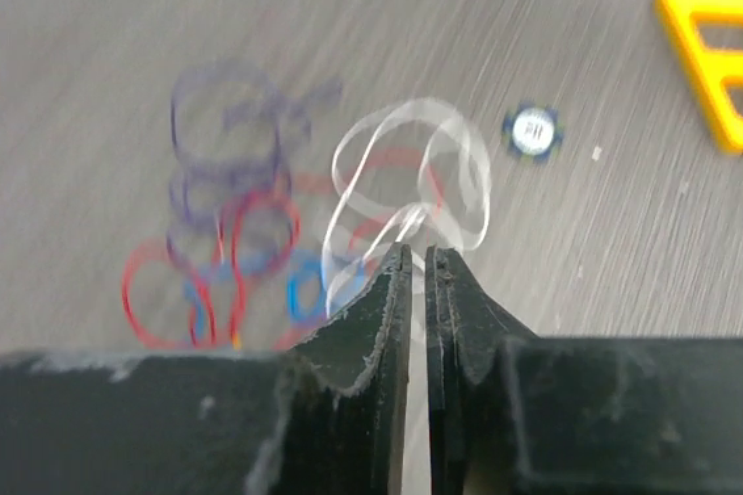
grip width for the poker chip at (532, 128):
0.039 m
